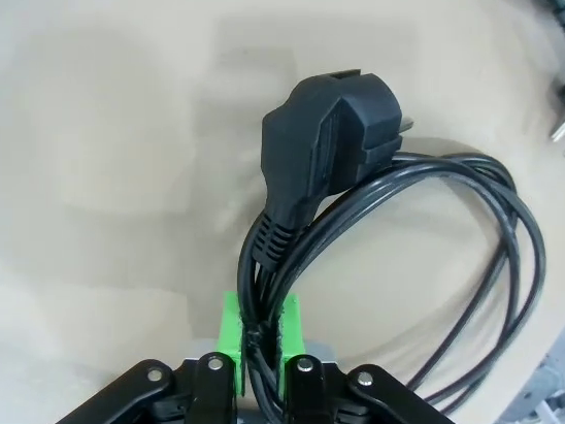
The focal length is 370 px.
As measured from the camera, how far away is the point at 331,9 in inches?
4.96

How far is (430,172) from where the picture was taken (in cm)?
13.1

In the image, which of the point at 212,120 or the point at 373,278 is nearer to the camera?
the point at 212,120

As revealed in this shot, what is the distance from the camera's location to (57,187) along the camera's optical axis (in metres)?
0.144

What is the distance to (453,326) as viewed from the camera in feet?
0.625

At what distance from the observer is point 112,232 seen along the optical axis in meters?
0.154

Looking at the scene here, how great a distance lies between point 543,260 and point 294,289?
13.3 cm

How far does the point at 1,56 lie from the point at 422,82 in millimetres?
180

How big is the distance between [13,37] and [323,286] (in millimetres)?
180

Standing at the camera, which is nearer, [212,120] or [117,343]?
[212,120]

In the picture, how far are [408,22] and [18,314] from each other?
0.240m

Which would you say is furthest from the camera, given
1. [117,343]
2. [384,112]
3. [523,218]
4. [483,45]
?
[117,343]

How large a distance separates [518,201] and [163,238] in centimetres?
16.2

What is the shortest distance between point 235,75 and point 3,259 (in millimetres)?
149

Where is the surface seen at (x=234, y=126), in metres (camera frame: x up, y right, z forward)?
(0.033, -0.019, 0.141)

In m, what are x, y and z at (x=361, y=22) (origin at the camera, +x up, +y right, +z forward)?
(0.073, 0.030, 0.129)

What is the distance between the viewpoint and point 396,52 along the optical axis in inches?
5.26

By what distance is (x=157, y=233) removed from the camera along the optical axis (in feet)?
0.511

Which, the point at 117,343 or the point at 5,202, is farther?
the point at 117,343

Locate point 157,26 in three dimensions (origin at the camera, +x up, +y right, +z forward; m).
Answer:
(0.070, -0.047, 0.124)

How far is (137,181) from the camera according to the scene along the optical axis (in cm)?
14.7

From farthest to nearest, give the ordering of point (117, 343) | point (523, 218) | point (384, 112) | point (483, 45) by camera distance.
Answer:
point (117, 343) > point (523, 218) > point (483, 45) > point (384, 112)

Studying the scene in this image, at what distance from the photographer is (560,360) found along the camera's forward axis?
1.561 meters
